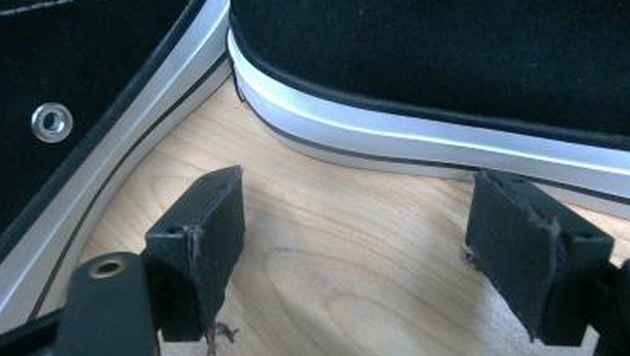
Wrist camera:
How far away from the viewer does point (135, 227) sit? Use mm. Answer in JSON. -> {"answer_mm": 114}
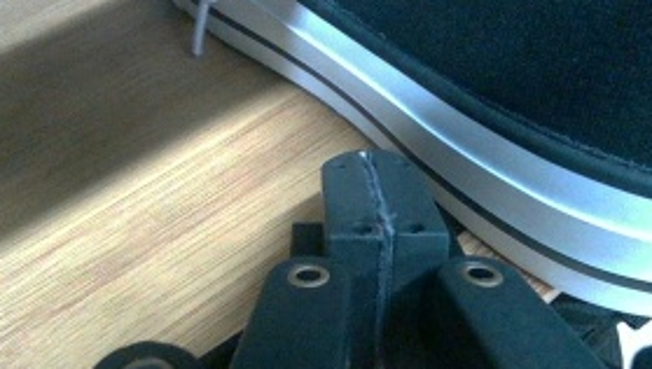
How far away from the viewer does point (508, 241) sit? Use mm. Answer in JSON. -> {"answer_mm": 96}
